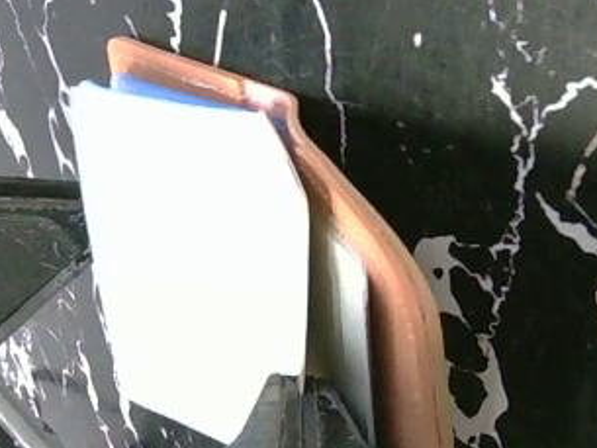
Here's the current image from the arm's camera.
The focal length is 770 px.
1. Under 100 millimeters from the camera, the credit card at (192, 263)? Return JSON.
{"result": false}
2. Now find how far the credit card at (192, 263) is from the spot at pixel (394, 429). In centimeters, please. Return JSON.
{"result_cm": 6.9}
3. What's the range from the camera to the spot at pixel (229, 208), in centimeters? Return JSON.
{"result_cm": 16.7}
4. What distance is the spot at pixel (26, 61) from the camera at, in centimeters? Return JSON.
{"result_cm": 26.5}
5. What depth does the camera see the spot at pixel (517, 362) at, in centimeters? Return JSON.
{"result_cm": 13.3}
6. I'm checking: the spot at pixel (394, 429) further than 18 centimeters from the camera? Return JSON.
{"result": false}
